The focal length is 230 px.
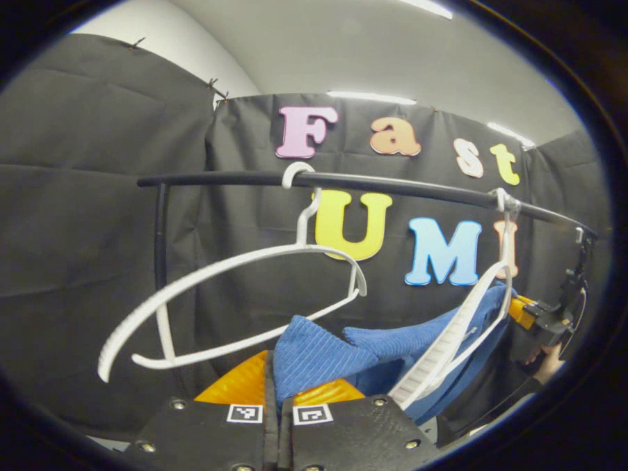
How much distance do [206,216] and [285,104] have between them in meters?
0.832

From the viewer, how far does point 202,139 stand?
0.990 meters

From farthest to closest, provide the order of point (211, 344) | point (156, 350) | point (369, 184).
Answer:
point (211, 344) → point (156, 350) → point (369, 184)

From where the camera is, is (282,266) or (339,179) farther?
(282,266)

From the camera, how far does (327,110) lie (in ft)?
3.336

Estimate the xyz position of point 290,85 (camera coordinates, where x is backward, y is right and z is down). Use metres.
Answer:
(-2.364, -0.213, -2.299)

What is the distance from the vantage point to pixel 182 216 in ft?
2.899

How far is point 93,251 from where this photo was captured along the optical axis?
1.448 ft

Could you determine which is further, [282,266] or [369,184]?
[282,266]

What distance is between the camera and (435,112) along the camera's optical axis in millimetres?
943

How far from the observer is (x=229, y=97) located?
1.122 m

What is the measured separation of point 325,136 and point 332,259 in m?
0.680

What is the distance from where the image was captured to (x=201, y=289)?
3.043ft

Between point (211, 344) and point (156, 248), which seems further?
point (211, 344)

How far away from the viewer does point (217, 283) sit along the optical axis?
913mm

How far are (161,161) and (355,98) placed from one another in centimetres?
107.7

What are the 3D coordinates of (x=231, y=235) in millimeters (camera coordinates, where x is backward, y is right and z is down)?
(-973, -376, 0)

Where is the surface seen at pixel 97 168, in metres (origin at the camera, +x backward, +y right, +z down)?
(-0.444, -0.717, -0.268)

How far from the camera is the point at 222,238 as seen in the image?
0.975m

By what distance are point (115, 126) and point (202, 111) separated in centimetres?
59.7

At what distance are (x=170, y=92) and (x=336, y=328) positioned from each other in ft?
4.987

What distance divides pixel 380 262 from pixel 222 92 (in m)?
1.514

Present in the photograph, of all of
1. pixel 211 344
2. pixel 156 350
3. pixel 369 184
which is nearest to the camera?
pixel 369 184
